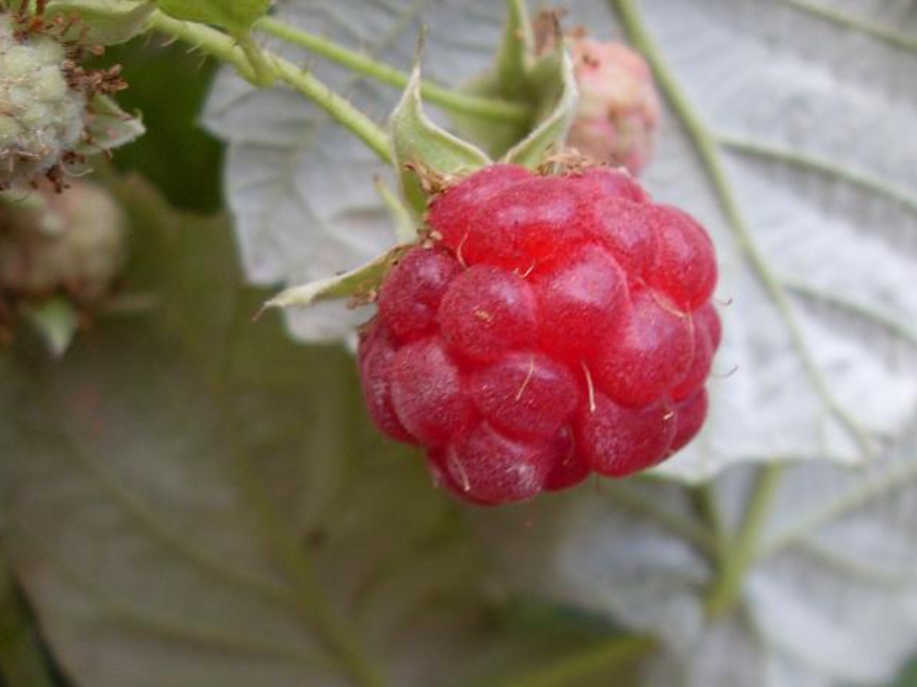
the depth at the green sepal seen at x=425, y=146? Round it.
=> About 10 centimeters
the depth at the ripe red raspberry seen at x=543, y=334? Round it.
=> About 9 centimeters
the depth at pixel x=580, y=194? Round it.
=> About 9 centimeters
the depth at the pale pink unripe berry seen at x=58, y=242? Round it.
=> About 12 centimeters
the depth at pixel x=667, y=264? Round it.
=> About 9 centimeters
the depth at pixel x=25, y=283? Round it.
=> About 12 centimeters
